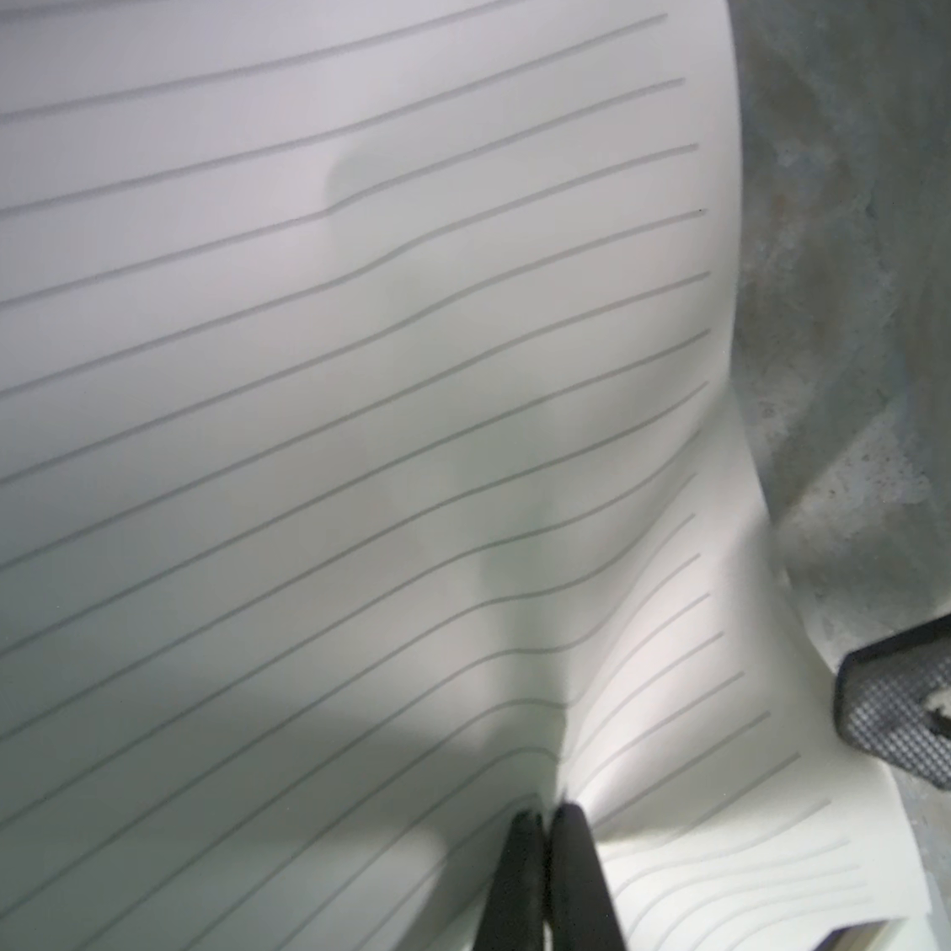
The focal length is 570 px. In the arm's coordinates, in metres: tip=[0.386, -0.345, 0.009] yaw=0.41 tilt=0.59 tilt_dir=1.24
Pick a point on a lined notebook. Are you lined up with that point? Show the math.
Lined notebook: pixel (260, 525)
Spot straight below the gripper: (540, 814)
Error right in the picture ~ -0.042 m
Error up in the picture ~ 0.049 m
Picture right, in the arm's axes = (cos(yaw), sin(yaw)) = (cos(0.41), sin(0.41)) = (0.917, 0.399)
Picture up, in the arm's axes = (-sin(yaw), cos(yaw)) = (-0.399, 0.917)
Move = error right * picture right + error up * picture up = -0.042 * (0.917, 0.399) + 0.049 * (-0.399, 0.917) = (-0.058, 0.028) m
Goal = tip + move = (0.386, -0.345) + (-0.058, 0.028) = (0.328, -0.317) m
Length of the move = sqrt((-0.058)**2 + 0.028**2) = 0.064 m
Lined up (within 0.02 m)? 0.064 >= 0.02, so no
